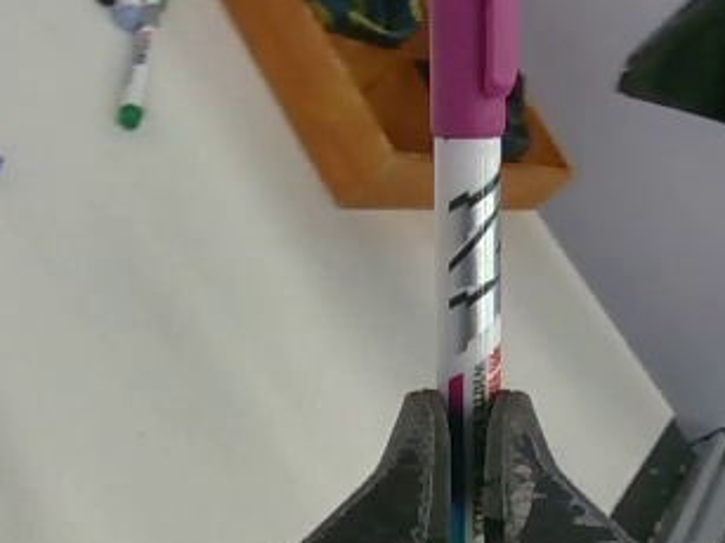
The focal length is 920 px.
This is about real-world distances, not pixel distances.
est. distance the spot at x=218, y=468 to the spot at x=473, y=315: 25.2 cm.
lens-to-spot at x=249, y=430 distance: 38.6 cm.
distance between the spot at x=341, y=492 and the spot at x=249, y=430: 5.1 cm.
